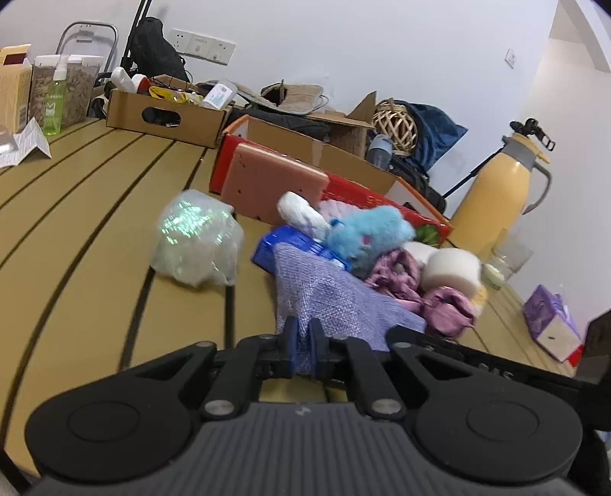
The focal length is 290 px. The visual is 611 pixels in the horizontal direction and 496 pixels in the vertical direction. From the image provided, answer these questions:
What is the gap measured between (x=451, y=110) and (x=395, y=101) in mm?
356

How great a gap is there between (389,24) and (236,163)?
3.411ft

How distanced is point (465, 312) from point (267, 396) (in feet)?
0.610

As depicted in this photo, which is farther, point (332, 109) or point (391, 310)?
point (332, 109)

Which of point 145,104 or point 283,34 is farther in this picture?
point 283,34

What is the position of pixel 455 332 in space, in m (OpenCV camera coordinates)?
(0.134, 0.068, 0.221)

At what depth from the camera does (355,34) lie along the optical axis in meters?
0.811

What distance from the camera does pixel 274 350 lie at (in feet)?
0.334

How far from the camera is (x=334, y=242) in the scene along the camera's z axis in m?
0.245

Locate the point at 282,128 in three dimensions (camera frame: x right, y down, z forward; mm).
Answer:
(-40, -226, 474)

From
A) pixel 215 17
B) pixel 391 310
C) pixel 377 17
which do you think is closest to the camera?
pixel 391 310

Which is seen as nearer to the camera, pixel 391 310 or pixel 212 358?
pixel 212 358

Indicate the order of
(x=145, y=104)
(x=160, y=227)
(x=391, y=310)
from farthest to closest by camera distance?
(x=145, y=104), (x=391, y=310), (x=160, y=227)

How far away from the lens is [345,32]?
802 mm

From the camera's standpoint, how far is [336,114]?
87.8cm

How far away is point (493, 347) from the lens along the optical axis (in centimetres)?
28.3

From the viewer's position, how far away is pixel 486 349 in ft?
0.896

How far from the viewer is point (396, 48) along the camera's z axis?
85.7cm

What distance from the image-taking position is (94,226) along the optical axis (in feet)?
0.609

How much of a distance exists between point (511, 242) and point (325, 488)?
558 millimetres

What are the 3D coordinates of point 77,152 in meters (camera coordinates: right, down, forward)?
(-0.293, -0.133, 0.264)

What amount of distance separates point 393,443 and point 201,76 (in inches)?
43.02

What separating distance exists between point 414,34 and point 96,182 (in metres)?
1.194
